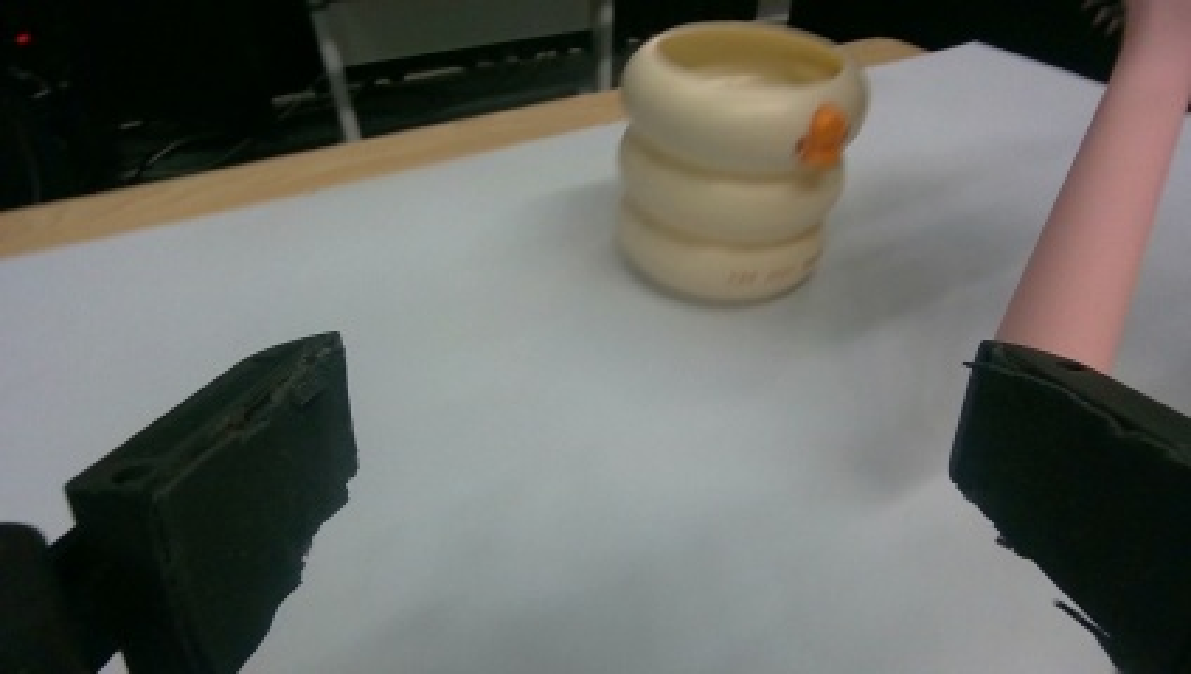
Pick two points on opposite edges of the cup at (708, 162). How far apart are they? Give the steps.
Physical size ≈ 9.6 cm
Endpoints: (619, 159), (843, 168)
Size in pixels = sqrt((843 - 619)^2 + (168 - 159)^2) = 224 px
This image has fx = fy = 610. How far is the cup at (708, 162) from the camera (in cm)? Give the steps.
Distance = focal length * physical size / size in pixels = 610 * 9.6 / 224 = 26.1 cm
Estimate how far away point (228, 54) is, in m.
1.486
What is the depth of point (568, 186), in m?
0.366
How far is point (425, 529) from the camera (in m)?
0.203
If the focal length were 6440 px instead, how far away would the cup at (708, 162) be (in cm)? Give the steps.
Distance = focal length * physical size / size in pixels = 6440 * 9.6 / 224 = 276.0 cm
